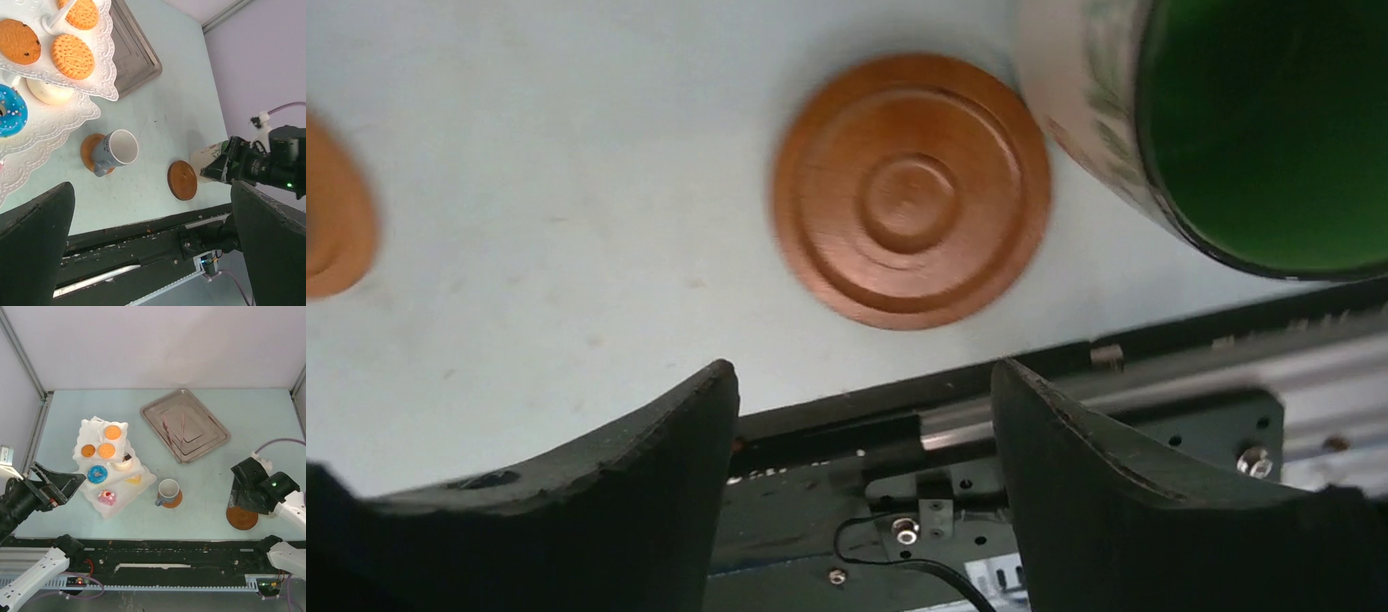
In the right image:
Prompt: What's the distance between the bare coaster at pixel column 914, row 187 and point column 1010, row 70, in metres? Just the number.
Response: 0.055

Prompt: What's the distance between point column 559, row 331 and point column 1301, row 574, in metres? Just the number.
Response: 0.279

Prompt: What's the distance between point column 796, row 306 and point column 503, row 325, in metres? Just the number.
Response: 0.134

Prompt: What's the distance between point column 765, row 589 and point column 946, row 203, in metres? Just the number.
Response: 0.240

